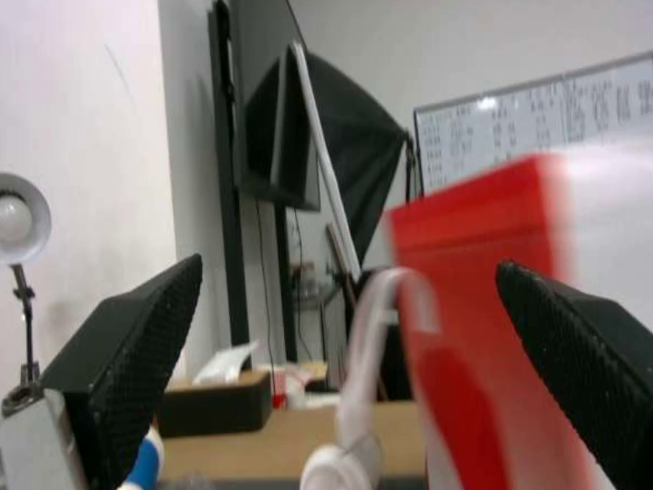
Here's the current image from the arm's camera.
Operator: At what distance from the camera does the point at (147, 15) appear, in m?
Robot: 0.862 metres from the camera.
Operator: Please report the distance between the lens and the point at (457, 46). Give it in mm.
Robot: 2504 millimetres, roughly.
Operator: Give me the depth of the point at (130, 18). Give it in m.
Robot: Estimated at 0.869 metres.
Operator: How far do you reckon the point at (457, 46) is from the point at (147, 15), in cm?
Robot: Roughly 221.1 centimetres in a straight line.
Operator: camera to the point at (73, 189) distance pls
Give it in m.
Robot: The camera is 0.893 metres from the point at (73, 189).
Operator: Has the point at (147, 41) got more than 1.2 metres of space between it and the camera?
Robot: no
